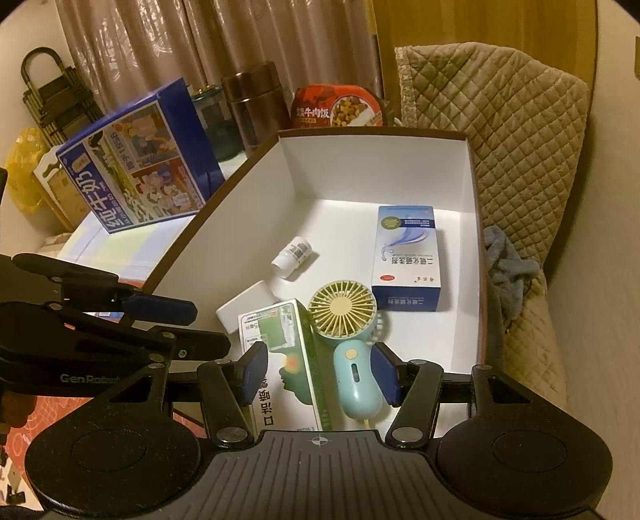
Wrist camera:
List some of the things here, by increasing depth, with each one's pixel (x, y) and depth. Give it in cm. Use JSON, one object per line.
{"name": "blue milk carton box", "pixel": [406, 276], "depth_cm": 26.6}
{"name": "small white box", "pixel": [259, 295], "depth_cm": 27.8}
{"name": "white plastic bottle", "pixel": [291, 257], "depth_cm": 33.5}
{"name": "blue milk carton box", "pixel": [152, 159], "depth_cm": 39.4}
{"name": "large white open box", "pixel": [327, 188], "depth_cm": 41.0}
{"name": "beige quilted chair", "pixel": [523, 119], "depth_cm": 42.1}
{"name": "brown metal canister", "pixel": [255, 95], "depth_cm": 46.8}
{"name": "glass jar", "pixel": [213, 110], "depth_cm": 53.5}

